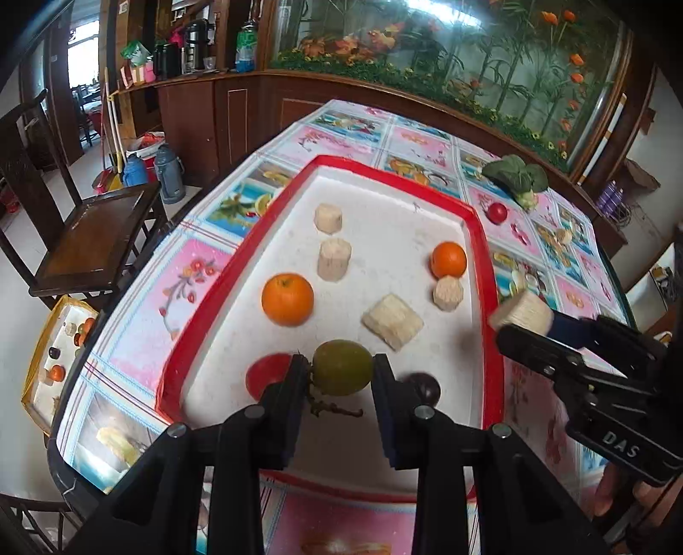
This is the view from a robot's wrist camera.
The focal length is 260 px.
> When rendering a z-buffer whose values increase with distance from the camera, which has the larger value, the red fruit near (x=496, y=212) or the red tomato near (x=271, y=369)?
The red fruit.
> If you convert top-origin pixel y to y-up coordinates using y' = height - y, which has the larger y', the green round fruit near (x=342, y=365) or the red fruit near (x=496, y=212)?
The red fruit.
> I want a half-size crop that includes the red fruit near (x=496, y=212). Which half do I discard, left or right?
Left.
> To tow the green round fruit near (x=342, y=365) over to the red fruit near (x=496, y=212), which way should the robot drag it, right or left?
Right.
